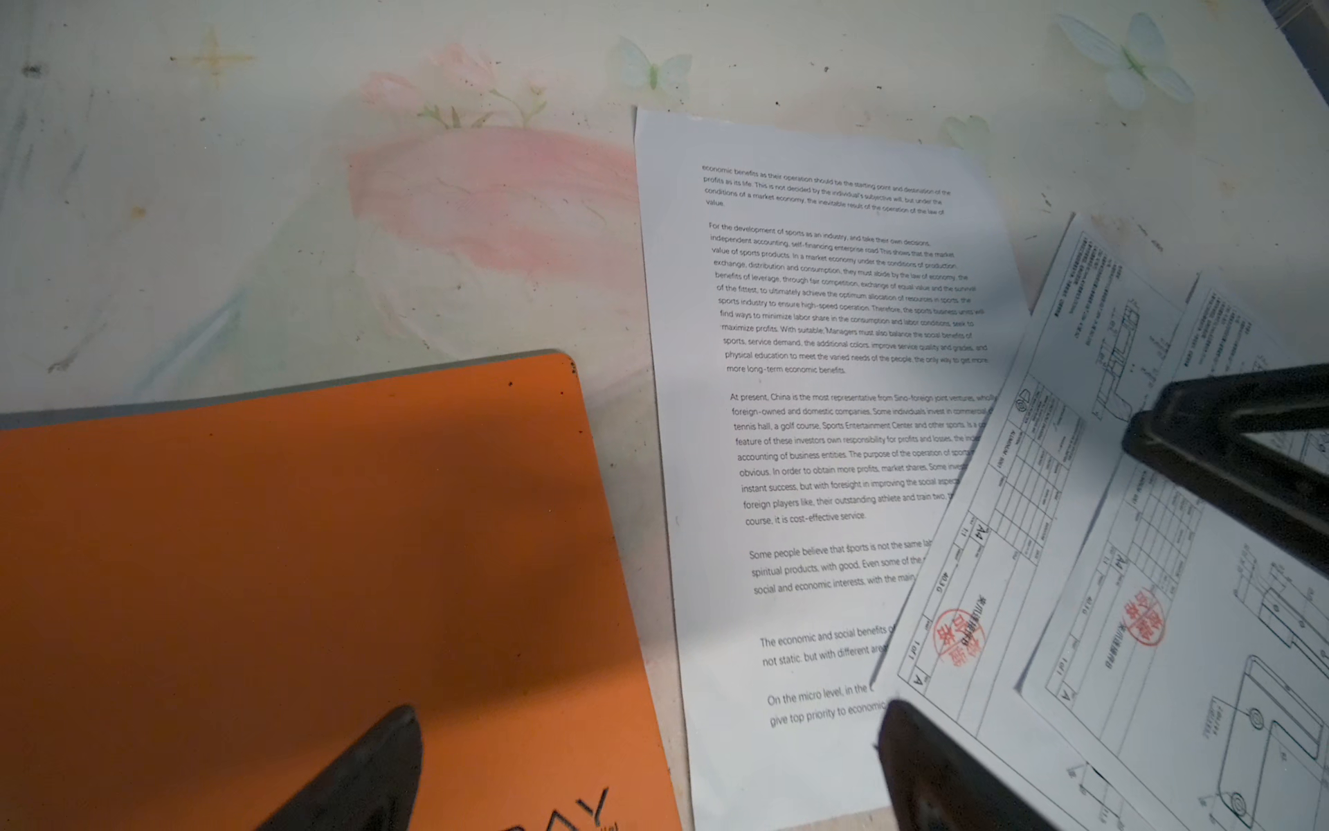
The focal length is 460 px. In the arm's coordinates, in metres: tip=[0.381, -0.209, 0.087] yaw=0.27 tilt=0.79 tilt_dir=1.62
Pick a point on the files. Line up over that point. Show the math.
Files: at (825, 431)
Where the gripper would land: (601, 672)
Offset right in the picture ~ 0.098 m
Offset up in the picture ~ 0.087 m
Picture right, in the arm's axes = (cos(yaw), sin(yaw)) = (cos(0.27), sin(0.27)) = (0.964, 0.267)
Picture up, in the arm's axes = (-sin(yaw), cos(yaw)) = (-0.267, 0.964)
Move = offset right * picture right + offset up * picture up = 0.098 * (0.964, 0.267) + 0.087 * (-0.267, 0.964) = (0.071, 0.110) m
Target = tip + move = (0.381, -0.209) + (0.071, 0.110) = (0.452, -0.099) m
Length of the move = sqrt(0.071**2 + 0.110**2) = 0.131 m
Lined up before the move (within 0.02 m)? 0.131 >= 0.02, so no
